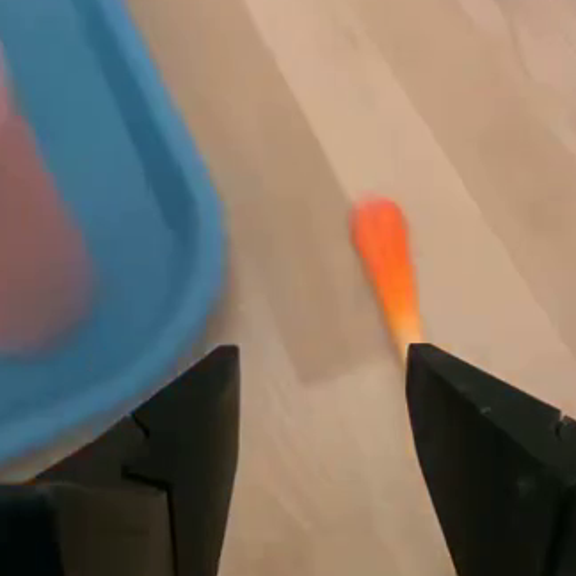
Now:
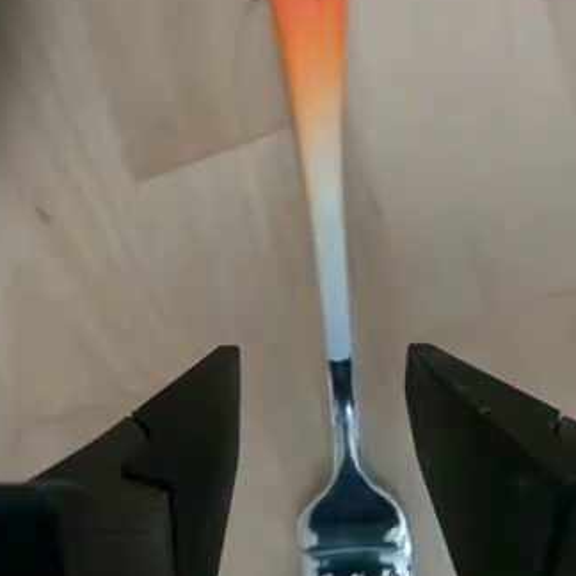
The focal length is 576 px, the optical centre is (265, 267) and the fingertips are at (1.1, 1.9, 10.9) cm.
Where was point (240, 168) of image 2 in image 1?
[368, 382]
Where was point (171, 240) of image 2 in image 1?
[329, 427]
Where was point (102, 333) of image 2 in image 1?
[285, 492]
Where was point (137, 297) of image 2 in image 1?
[309, 466]
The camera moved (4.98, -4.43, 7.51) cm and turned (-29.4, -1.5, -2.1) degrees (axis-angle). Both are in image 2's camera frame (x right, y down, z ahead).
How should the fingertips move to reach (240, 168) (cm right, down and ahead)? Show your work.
Same point in image 1: (368, 382)
Lens distortion: small
Corrected for the turn = (368, 382) rotated by (29.4, 1.5, 2.1) degrees = (389, 83)
Disparity in x = 389 − 240 = 149 px
Pixels from centre = 389 − 265 = 124 px
Depth = (focal length × move right − pixels from centre × move ahead) ÷ disparity = (576 × 4.98 − 124 × 7.51) ÷ 149 = (2868.48 − 931.24) ÷ 149 = 1937.24 ÷ 149 = 13.0 cm
Right of the camera = (x − centre x) × depth ÷ focal length = (240 − 265) × 13.0 ÷ 576 = -0.6 cm
Down from the camera = (y − centre y) × depth ÷ focal length = (168 − 267) × 13.0 ÷ 576 = -2.2 cm
Offset = (right, down, depth) − fingertips = (-0.6, -2.2, 13.0) − (1.1, 1.9, 10.9) = (-1.7, -4.1, 2.1) cm
Between the fingers? no
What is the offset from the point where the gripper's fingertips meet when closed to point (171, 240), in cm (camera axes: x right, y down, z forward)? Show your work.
Same point in image 1: (329, 427)
Lens distortion: small
Corrected for the turn = (329, 427) rotated by (29.4, 1.5, 2.1) degrees = (344, 127)
Disparity in x = 344 − 171 = 173 px
Pixels from centre = 344 − 265 = 79 px
Depth = (focal length × move right − pixels from centre × move ahead) ÷ disparity = (576 × 4.98 − 79 × 7.51) ÷ 173 = (2868.48 − 593.29) ÷ 173 = 2275.19 ÷ 173 = 13.2 cm
Right of the camera = (x − centre x) × depth ÷ focal length = (171 − 265) × 13.2 ÷ 576 = -2.2 cm
Down from the camera = (y − centre y) × depth ÷ focal length = (240 − 267) × 13.2 ÷ 576 = -0.6 cm
Offset = (right, down, depth) − fingertips = (-2.2, -0.6, 13.2) − (1.1, 1.9, 10.9) = (-3.3, -2.5, 2.3) cm
Between the fingers? no
